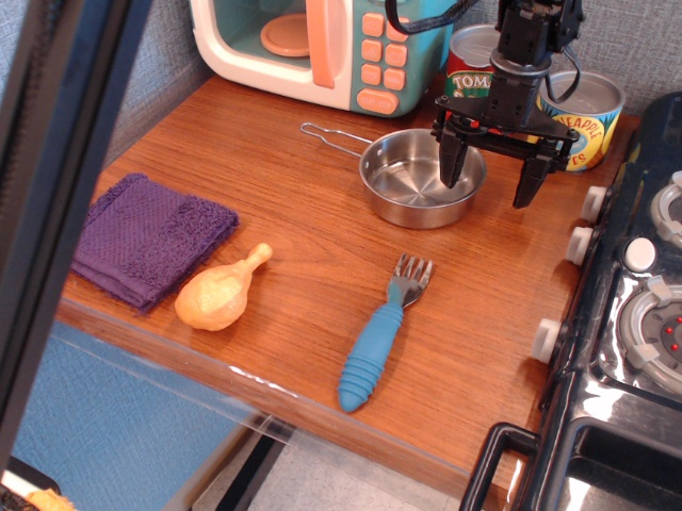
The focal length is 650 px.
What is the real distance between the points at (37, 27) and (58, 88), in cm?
1.5
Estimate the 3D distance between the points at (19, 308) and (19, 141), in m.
0.042
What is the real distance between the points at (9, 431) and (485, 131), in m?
0.385
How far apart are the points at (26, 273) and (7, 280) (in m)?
0.005
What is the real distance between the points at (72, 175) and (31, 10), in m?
0.038
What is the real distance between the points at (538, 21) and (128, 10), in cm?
30.9
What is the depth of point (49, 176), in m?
0.153
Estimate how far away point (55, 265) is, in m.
0.166
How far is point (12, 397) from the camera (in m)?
0.172
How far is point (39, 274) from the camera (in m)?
0.163
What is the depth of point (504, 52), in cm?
42.1
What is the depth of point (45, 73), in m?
0.146
